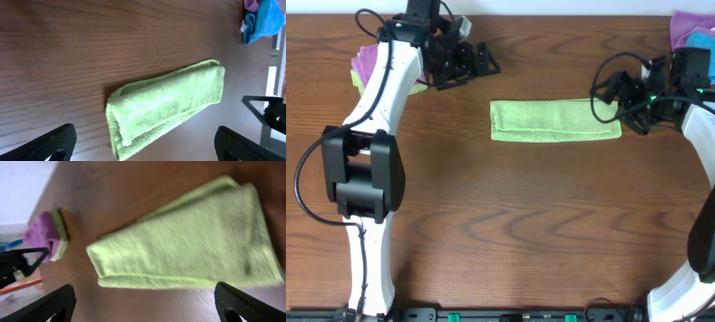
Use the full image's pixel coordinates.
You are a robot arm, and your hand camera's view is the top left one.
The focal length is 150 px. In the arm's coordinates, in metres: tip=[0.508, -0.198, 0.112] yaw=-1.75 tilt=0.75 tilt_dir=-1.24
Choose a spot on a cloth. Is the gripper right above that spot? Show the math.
Cloth: at (165, 105)
Going straight down, the gripper lands at: (85, 97)
Gap right in the picture: about 0.134 m
Gap up in the picture: about -0.030 m
Picture right, in the arm's axes = (cos(yaw), sin(yaw)) = (cos(-1.75), sin(-1.75)) = (-0.178, -0.984)
Picture up, in the arm's axes = (-sin(yaw), cos(yaw)) = (0.984, -0.178)
Move = gap right * picture right + gap up * picture up = 0.134 * (-0.178, -0.984) + (-0.030) * (0.984, -0.178) = (-0.053, -0.127) m
New position = tip + move = (0.508, -0.198) + (-0.053, -0.127) = (0.455, -0.325) m
Distance to move = sqrt((-0.053)^2 + (-0.127)^2) = 0.138 m
Lined up (within 0.02 m)? 0.138 >= 0.02, so no
